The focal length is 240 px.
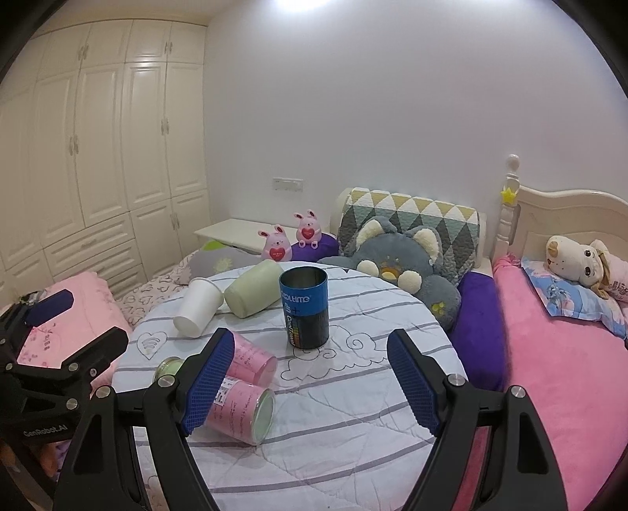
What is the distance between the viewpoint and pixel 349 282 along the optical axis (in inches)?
20.38

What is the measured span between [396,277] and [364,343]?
61.5cm

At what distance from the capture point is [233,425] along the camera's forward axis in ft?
0.617

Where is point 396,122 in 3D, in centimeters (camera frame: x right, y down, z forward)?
(43.1, -72.9, 98.3)

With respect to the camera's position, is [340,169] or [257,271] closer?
[257,271]

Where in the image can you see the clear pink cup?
[243, 409]

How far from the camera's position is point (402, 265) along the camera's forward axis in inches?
35.41

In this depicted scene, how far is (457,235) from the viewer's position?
89.4 centimetres

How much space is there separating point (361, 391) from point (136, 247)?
1.977 meters

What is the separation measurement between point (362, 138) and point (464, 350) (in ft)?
3.596

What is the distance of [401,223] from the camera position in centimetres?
101.5

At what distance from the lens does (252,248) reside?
1.381 metres

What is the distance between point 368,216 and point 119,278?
184.3cm

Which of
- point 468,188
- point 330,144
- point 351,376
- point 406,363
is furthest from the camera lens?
point 330,144

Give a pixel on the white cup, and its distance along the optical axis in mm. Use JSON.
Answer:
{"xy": [198, 301], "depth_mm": 370}

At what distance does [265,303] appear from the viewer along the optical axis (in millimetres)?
421

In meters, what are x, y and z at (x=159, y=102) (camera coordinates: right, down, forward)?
(-1.214, -1.344, 1.321)

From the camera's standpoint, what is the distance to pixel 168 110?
142.2 cm

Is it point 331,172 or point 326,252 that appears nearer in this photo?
point 326,252
